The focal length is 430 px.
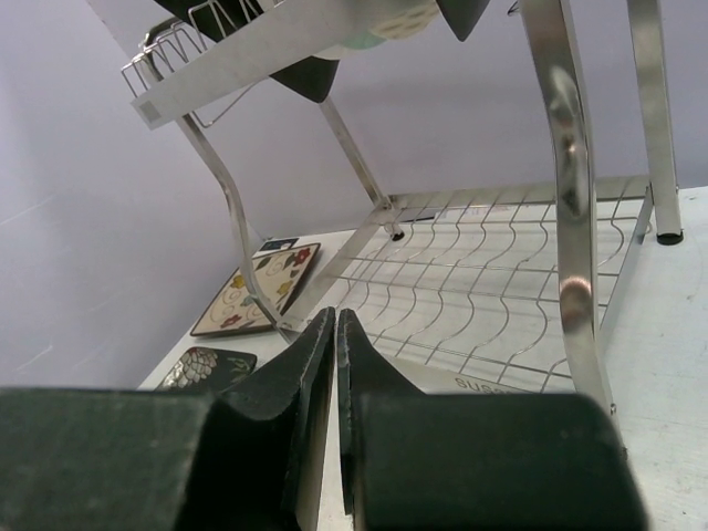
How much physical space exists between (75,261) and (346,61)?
0.558m

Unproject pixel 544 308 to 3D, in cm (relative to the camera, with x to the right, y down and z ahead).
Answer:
(20.6, 3.9, 46.7)

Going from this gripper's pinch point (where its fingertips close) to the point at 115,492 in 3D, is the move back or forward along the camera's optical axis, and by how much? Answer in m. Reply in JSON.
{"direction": "back", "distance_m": 0.118}

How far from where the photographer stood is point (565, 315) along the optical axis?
26.7cm

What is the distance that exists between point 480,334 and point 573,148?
286mm

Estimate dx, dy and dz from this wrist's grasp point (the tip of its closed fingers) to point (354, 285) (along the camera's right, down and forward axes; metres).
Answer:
(0.006, 0.005, 0.529)

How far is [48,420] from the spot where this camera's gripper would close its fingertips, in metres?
0.118

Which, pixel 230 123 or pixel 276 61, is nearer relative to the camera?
pixel 276 61

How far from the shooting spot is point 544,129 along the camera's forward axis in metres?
0.559

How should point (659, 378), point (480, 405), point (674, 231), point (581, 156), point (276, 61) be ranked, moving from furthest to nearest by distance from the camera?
point (674, 231) > point (659, 378) > point (276, 61) > point (581, 156) > point (480, 405)

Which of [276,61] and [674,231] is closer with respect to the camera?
[276,61]

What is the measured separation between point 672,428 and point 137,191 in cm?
85.9

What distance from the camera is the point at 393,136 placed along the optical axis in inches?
26.57

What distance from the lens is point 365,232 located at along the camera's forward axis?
2.145ft

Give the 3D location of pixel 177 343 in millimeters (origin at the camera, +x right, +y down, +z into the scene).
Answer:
(-334, 135, 815)

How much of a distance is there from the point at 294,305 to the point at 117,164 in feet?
1.521

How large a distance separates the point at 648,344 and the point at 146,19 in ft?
2.850

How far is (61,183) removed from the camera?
0.720 m

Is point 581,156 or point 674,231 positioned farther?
point 674,231

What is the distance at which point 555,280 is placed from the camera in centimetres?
49.0

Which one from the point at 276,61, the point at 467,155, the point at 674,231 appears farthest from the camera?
the point at 467,155

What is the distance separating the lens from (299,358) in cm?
10.0

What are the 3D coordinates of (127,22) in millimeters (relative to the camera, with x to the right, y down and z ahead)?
(-399, -439, 754)

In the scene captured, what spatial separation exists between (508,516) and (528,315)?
0.477 meters

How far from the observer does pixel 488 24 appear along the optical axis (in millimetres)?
508

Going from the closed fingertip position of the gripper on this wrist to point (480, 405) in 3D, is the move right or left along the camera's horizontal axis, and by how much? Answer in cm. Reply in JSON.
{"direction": "right", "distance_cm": 1.6}

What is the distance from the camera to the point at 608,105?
1.648 ft
